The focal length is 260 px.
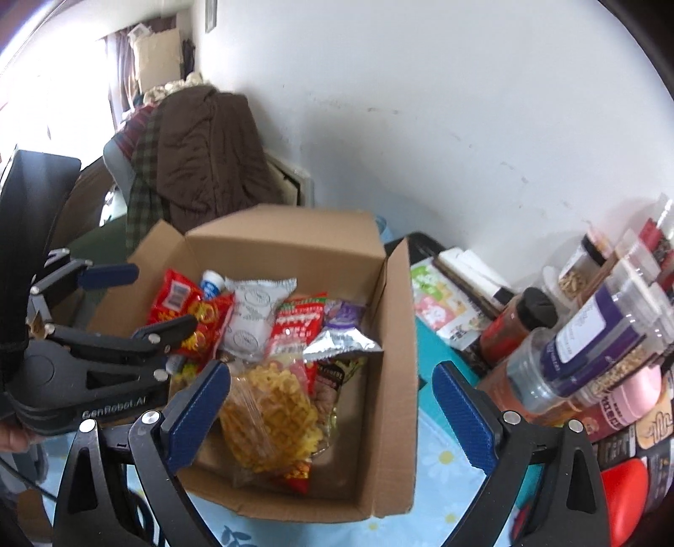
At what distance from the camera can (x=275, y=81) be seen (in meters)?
0.672

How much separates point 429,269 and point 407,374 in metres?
0.281

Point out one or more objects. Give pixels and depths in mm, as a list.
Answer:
- blue flowered tablecloth (442, 471): 198 mm

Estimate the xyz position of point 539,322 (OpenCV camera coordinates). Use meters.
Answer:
(0.221, 0.037, 0.210)

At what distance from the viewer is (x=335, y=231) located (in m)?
0.317

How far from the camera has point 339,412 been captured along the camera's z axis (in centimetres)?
23.5

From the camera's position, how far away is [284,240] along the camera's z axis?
26.3 cm

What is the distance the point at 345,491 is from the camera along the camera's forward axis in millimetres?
183

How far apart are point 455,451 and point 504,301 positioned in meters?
0.220

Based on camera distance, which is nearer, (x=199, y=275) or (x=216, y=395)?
(x=216, y=395)

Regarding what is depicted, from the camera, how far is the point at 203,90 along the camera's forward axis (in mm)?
509

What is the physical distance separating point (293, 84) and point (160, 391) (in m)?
0.843

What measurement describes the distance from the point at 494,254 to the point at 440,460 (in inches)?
12.77

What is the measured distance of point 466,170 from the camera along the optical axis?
35.0 cm

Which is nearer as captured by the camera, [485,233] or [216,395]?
[216,395]

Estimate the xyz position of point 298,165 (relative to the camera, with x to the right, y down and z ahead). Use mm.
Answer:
(-111, -407, 791)

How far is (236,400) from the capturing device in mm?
175

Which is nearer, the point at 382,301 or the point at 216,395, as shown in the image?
the point at 216,395
